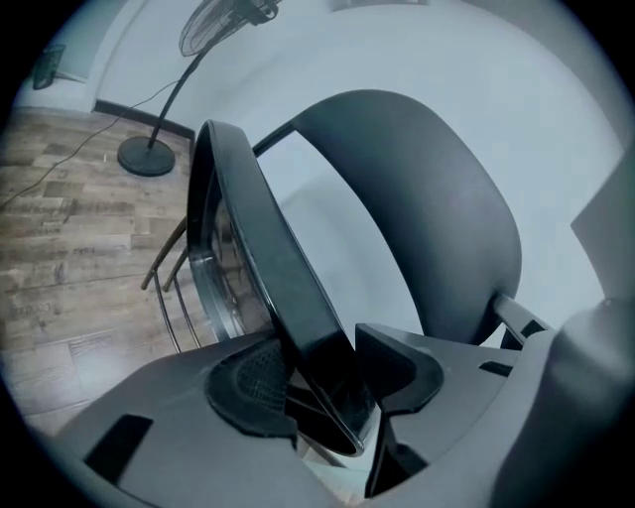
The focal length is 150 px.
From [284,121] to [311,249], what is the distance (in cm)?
51.5

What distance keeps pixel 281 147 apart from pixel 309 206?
0.278 m

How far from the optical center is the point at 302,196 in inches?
17.21

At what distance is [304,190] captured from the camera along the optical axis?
1.422 ft

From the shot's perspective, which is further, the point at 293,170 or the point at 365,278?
the point at 293,170

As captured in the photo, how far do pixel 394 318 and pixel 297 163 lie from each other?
0.544 meters

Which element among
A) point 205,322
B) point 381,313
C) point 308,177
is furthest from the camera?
point 205,322

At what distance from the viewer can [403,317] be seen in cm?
33.7

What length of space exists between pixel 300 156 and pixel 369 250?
1.222 feet

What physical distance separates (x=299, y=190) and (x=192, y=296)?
26.58 inches

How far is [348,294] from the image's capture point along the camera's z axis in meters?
0.393

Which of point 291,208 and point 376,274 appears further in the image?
point 291,208

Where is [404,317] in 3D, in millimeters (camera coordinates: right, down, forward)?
(210, 162, 336)

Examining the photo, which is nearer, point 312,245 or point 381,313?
point 381,313

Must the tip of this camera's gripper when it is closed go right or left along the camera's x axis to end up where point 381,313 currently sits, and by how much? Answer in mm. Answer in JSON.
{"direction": "right", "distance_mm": 148}

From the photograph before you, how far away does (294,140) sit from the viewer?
44.7 centimetres

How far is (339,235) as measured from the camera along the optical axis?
0.395 meters

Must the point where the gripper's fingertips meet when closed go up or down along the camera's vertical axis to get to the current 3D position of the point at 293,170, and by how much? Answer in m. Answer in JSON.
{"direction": "up", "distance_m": 0.330}

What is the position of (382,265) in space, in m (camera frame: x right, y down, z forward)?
(0.151, 0.028, 0.354)

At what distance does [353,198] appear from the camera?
0.375 m

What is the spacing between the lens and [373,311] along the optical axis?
0.367 metres

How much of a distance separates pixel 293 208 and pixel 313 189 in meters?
0.088

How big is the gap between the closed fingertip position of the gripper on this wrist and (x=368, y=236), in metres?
0.295

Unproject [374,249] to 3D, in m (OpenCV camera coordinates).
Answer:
(0.132, -0.012, 0.361)

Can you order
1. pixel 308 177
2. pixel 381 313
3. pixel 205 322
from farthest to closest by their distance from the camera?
pixel 205 322, pixel 308 177, pixel 381 313

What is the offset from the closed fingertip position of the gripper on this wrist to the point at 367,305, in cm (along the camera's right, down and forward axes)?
(11.3, 8.0, 26.3)

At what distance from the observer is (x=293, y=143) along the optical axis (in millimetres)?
449
